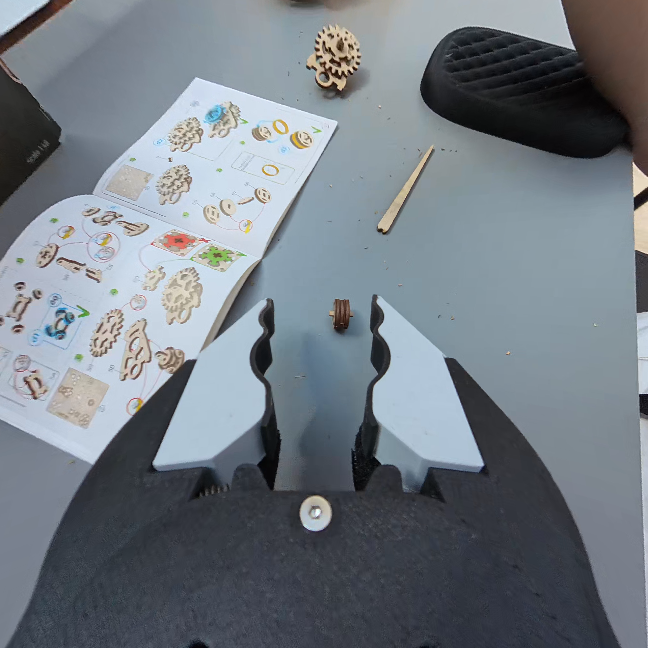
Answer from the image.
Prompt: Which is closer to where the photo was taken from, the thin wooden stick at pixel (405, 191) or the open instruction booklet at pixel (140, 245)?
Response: The open instruction booklet

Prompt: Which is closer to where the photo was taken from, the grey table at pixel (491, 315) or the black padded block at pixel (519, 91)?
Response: The grey table

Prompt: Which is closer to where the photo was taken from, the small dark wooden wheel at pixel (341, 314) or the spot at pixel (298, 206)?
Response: The small dark wooden wheel at pixel (341, 314)

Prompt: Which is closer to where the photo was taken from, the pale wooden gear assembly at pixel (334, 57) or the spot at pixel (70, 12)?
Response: The pale wooden gear assembly at pixel (334, 57)

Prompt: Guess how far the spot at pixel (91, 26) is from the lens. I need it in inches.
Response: 10.8 inches

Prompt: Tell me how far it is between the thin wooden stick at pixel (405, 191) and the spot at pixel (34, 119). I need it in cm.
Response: 28.3 centimeters

